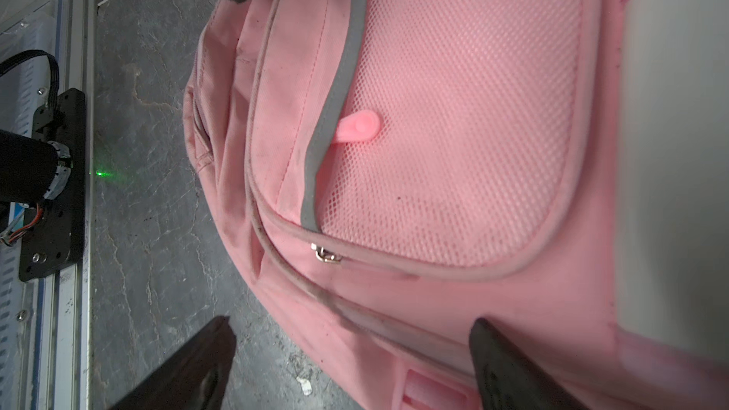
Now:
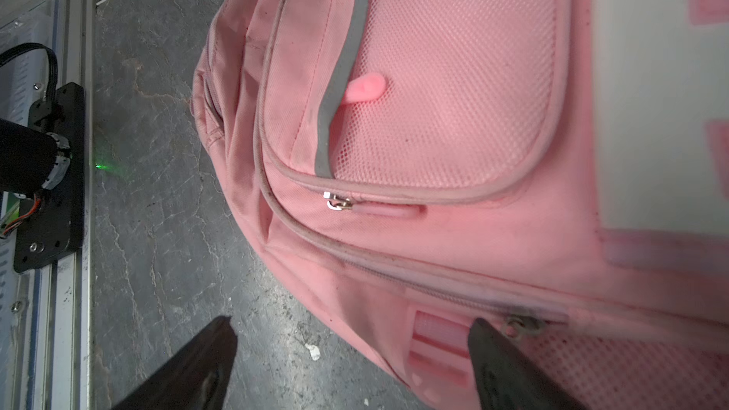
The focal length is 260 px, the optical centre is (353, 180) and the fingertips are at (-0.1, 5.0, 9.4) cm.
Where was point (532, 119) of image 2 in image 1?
[541, 195]
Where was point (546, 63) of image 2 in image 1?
[563, 125]
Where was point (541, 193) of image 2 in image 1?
[548, 270]
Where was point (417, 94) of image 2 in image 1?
[415, 139]
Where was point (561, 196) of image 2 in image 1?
[571, 276]
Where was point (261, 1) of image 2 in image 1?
[252, 9]
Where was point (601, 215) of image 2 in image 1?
[616, 308]
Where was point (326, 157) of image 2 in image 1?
[312, 209]
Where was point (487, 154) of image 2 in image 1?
[487, 230]
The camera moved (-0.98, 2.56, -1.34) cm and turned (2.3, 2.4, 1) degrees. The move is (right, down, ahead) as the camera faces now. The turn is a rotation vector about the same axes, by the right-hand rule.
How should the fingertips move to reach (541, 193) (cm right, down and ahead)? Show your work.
Same point in image 1: (548, 270)
Lens distortion: small
Without the rotation = (548, 270) rotated by (-2.3, -2.4, -1) degrees = (536, 276)
Parallax in y = 276 - 193 = 83 px
Pixels from centre = 276 - 180 = 96 px
Depth = (focal length × move down - pixels from centre × move ahead) / parallax = (260 × 2.56 - 96 × (-1.34)) / 83 = (665.6 - (-128.64)) / 83 = 794.24 / 83 = 9.6 cm
Right of the camera = (x - centre x) × depth / focal length = (541 - 353) × 9.6 / 260 = 6.9 cm
Down from the camera = (y - centre y) × depth / focal length = (193 - 180) × 9.6 / 260 = 0.5 cm
From the fingertips = (right, down, depth) - fingertips = (6.9, 0.5, 9.6) - (-0.1, 5.0, 9.4) = (7.0, -4.5, 0.2) cm
Between the fingers? no
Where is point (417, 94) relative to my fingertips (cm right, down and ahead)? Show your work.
Same point in image 1: (415, 139)
Lens distortion: small
Without the rotation = (415, 139) rotated by (-2.3, -2.4, -1) degrees = (403, 149)
Parallax in y = 149 - 94 = 55 px
Pixels from centre = 149 - 180 = -31 px
Depth = (focal length × move down - pixels from centre × move ahead) / parallax = (260 × 2.56 - (-31) × (-1.34)) / 55 = (665.6 - 41.54) / 55 = 624.06 / 55 = 11.3 cm
Right of the camera ≈ 2.8 cm
Down from the camera ≈ -3.5 cm
From the fingertips = (right, down, depth) - fingertips = (2.8, -3.5, 11.3) - (-0.1, 5.0, 9.4) = (2.9, -8.5, 1.9) cm
Between the fingers? no
